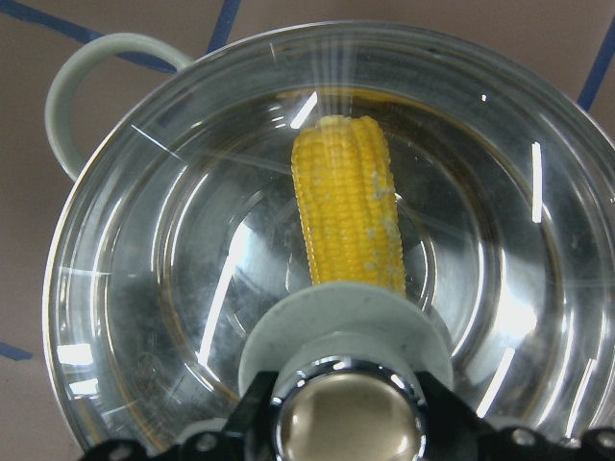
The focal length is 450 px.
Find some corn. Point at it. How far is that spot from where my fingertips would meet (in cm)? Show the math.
Where the fingertips would meet: pixel (342, 391), depth ~ 16.0 cm
Corn: pixel (348, 211), depth ~ 21.9 cm
Forward = object depth - fingertip depth = 21.9 - 16.0 = 5.9 cm
Right of the fingertips ~ 0.7 cm
Down from the fingertips ~ -6.7 cm
Total distance = sqrt(forward**2 + right**2 + down**2) = sqrt(5.9**2 + 0.7**2 + (-6.7)**2) = 9.0 cm
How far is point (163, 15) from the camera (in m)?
0.293
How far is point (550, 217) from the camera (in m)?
0.192
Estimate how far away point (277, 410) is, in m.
0.120
